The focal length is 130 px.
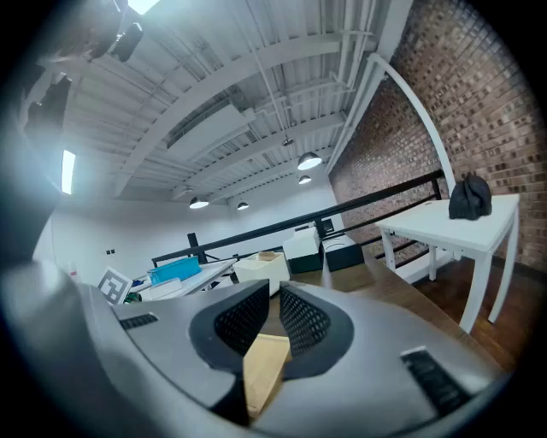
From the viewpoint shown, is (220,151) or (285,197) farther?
(285,197)

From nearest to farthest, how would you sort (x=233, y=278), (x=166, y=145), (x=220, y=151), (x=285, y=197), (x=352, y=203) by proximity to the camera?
1. (x=233, y=278)
2. (x=352, y=203)
3. (x=166, y=145)
4. (x=220, y=151)
5. (x=285, y=197)

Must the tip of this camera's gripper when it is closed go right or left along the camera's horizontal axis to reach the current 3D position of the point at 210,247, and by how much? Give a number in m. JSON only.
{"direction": "left", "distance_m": 0.757}

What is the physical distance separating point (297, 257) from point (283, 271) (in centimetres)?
11.6

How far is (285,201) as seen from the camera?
592.7 centimetres

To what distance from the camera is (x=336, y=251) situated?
1.503ft

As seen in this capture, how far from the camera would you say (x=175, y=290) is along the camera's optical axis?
0.641 m

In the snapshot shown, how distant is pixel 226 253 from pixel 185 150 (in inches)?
190.21

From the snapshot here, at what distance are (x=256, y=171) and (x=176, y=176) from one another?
292.8cm

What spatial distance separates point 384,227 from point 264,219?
552.1 centimetres

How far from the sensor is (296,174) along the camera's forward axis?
18.975 ft

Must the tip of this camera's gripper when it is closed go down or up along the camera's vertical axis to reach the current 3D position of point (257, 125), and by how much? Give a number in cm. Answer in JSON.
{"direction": "up", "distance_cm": 203.7}

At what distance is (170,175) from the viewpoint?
117.72 inches

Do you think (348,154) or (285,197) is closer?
(348,154)

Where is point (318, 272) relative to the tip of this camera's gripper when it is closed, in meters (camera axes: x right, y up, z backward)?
(0.197, -0.185, -0.397)

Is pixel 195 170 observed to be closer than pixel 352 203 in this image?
No

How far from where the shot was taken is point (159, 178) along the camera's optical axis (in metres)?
2.821

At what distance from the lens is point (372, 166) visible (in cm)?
230.5

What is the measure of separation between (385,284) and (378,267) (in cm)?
10.6

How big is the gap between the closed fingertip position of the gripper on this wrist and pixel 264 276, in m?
0.334

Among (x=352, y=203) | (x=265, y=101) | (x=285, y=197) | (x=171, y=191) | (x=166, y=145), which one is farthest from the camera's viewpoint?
(x=285, y=197)

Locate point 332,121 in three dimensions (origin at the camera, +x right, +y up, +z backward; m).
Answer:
(1.424, 2.272, -2.517)

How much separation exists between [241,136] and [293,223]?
258.4 cm

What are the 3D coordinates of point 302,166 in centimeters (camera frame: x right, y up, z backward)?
(61.6, 108.1, -263.6)

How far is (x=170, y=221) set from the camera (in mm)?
3745

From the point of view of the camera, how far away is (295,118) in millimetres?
2495

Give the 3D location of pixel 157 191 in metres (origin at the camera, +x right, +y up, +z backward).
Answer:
(-3.854, 0.838, -3.372)
